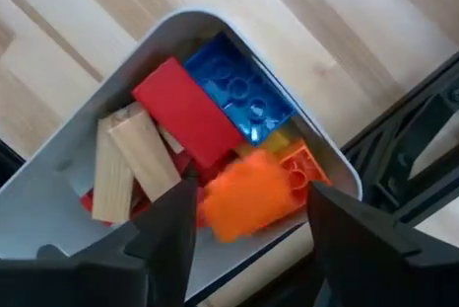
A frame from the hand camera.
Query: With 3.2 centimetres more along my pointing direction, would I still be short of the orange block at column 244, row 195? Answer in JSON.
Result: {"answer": true}
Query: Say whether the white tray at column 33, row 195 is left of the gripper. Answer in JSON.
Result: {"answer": true}
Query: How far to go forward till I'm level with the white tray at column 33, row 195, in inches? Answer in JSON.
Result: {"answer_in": 3.7}
